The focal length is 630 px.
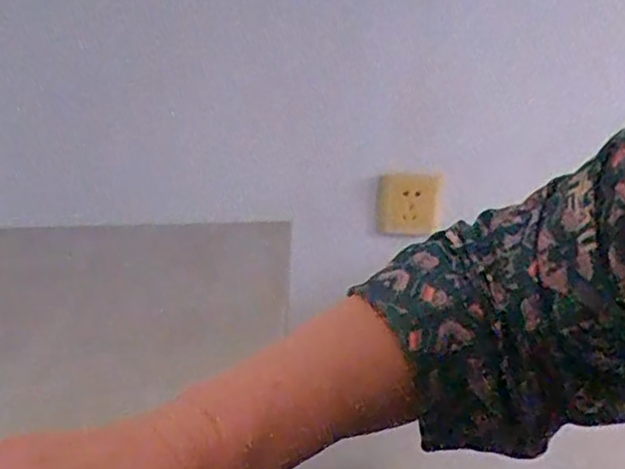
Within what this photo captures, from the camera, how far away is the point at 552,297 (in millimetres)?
316

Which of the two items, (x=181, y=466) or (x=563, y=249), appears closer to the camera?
(x=181, y=466)

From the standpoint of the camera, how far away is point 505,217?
35.5 cm

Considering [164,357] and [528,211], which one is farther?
[164,357]

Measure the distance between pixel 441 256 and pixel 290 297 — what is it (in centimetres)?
53.5

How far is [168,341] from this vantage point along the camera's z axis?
783 mm

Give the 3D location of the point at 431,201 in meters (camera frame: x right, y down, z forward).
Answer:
(0.165, -0.046, 0.877)

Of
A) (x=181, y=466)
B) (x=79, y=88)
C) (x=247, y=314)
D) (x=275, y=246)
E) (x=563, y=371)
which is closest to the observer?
(x=181, y=466)

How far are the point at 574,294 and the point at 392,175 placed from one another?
53.3 centimetres

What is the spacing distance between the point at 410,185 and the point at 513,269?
52.5cm

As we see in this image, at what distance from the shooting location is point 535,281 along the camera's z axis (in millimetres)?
322

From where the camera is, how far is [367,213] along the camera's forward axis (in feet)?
2.789

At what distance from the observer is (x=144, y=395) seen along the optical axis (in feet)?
2.660

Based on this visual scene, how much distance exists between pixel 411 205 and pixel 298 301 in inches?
8.14

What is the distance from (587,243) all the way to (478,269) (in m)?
0.066

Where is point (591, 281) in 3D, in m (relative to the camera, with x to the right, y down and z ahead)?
(0.131, 0.022, 0.297)

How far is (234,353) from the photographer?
2.877 ft

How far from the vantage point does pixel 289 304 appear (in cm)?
88.7

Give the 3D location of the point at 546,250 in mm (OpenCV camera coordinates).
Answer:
(119, 8, 320)

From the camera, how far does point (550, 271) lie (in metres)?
0.317

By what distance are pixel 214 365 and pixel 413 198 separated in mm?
358

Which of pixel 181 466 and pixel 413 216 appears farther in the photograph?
pixel 413 216

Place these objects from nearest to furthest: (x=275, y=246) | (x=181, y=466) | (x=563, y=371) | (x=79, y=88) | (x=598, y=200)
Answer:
1. (x=181, y=466)
2. (x=598, y=200)
3. (x=563, y=371)
4. (x=79, y=88)
5. (x=275, y=246)
